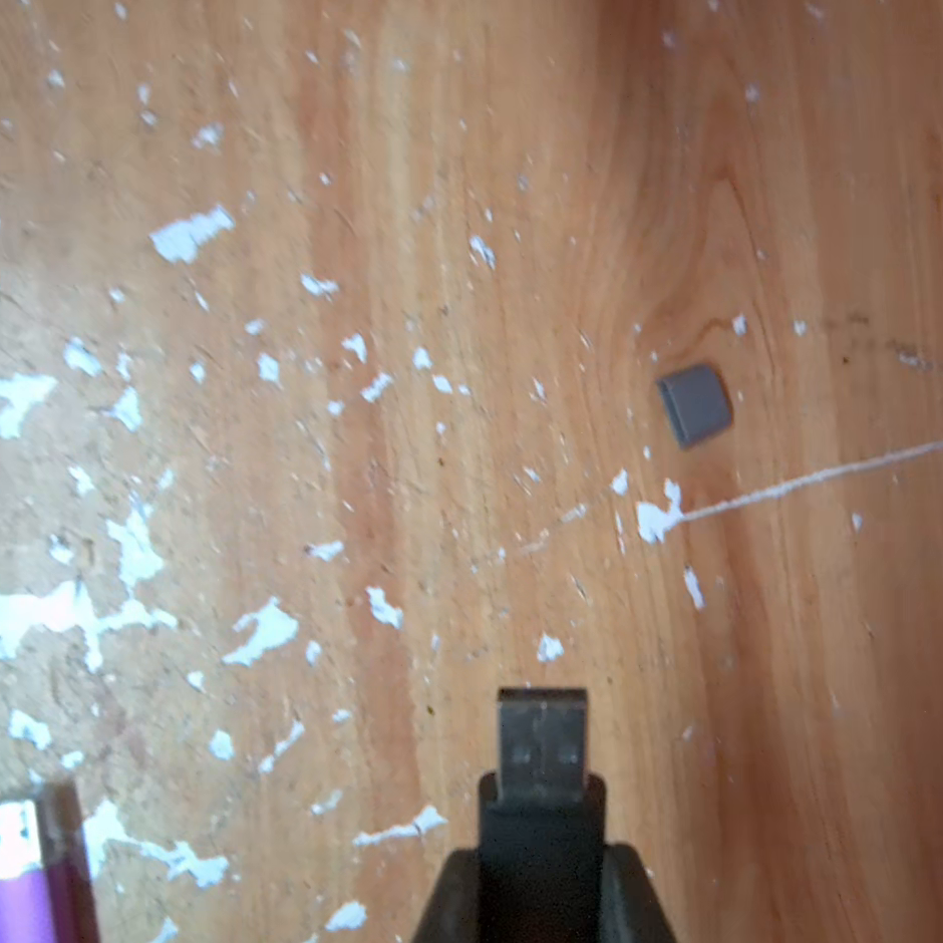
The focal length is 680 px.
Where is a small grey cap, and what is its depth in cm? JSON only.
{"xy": [693, 389], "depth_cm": 18.9}
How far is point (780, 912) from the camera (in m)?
0.189
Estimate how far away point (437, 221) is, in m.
0.184
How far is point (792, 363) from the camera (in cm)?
19.8
